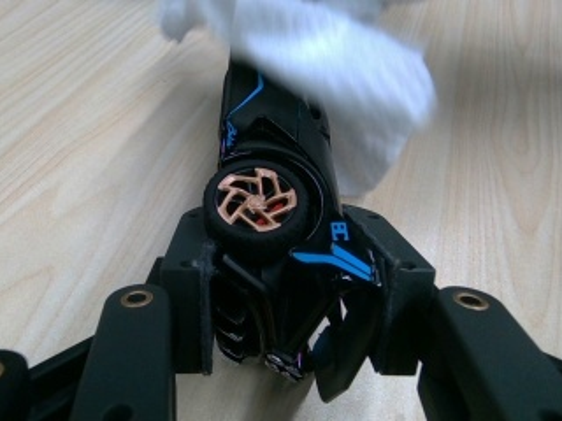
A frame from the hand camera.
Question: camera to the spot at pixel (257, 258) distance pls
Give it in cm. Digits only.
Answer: 8.1

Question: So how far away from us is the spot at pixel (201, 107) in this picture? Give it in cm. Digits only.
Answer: 18.9

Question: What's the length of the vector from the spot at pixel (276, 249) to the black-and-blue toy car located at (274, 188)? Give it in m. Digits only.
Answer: 0.015

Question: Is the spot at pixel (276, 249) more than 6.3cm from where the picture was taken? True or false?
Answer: True.

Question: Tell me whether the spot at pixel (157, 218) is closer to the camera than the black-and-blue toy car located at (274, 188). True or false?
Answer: False.

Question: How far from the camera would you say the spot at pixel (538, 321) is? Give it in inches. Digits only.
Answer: 5.8

